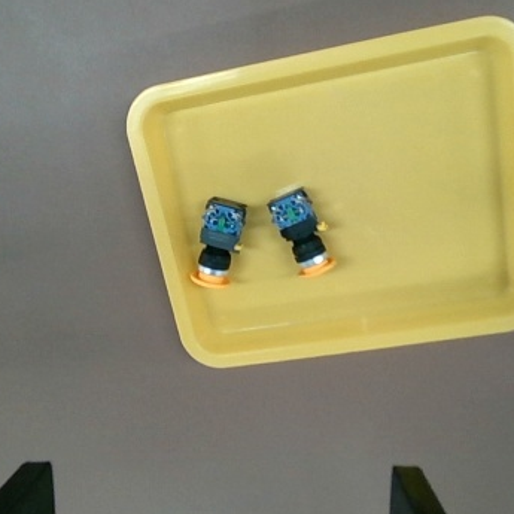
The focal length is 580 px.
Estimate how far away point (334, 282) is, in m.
0.54
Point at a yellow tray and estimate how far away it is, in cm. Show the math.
Position in the image: (502, 179)
Edges: (321, 51), (383, 347)
Size in the image = √((383 - 321)² + (347 - 51)²) = 302 px
Physical size ≈ 26.4 cm
Depth = focal length · physical size / size in the image = 580 · 26.4 / 302 = 50.7 cm
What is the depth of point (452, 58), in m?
0.47
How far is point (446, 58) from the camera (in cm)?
47.0
